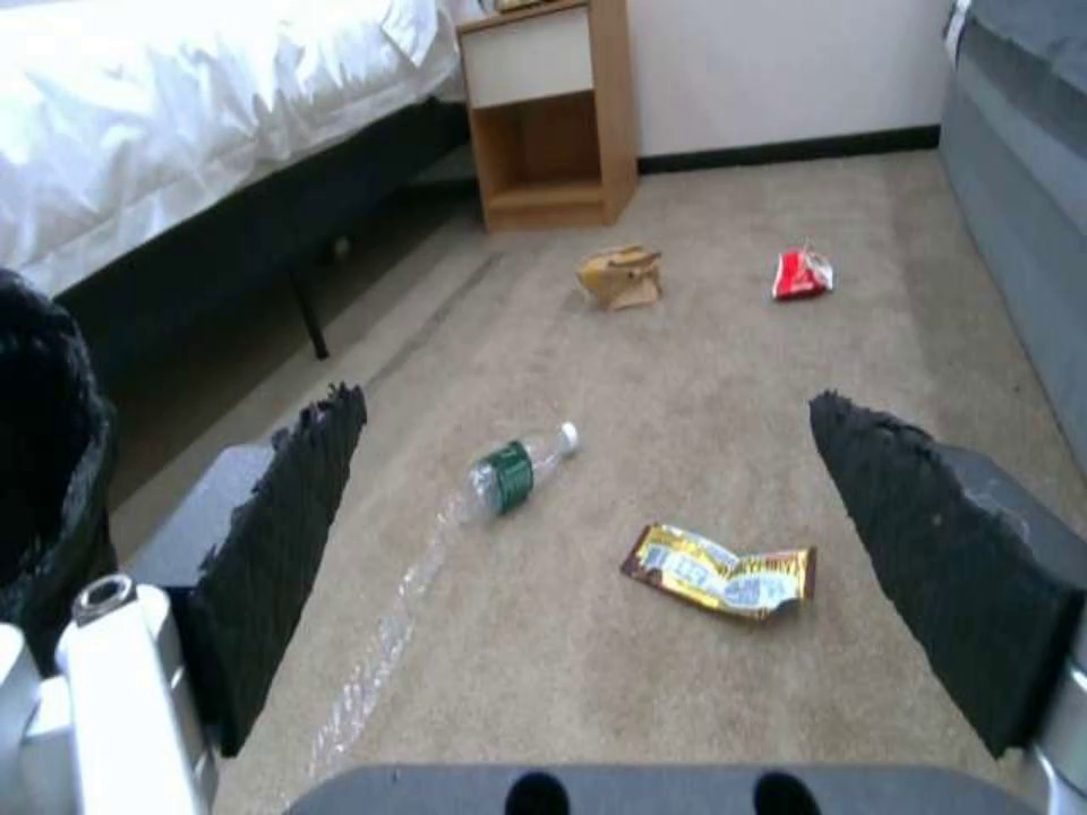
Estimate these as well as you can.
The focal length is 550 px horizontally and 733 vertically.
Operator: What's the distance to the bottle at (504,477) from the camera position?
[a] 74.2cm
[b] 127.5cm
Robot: a
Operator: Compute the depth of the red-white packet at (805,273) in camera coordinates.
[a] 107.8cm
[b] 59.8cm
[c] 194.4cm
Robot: a
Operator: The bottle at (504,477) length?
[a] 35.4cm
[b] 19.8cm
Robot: b
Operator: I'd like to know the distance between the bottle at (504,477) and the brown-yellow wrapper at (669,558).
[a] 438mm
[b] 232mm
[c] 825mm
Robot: b
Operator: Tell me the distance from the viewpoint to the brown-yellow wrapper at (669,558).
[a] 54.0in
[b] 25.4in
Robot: b
